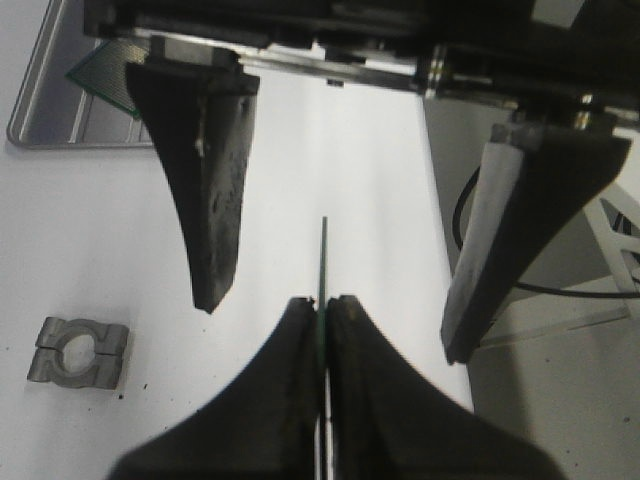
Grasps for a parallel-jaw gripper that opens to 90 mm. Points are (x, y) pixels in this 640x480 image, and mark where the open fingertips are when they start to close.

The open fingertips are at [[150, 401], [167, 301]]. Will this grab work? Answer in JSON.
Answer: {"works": false, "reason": "misses"}

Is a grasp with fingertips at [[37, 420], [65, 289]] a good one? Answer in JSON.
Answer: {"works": true}

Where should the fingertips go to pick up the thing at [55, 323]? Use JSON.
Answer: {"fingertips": [[66, 407], [98, 307]]}

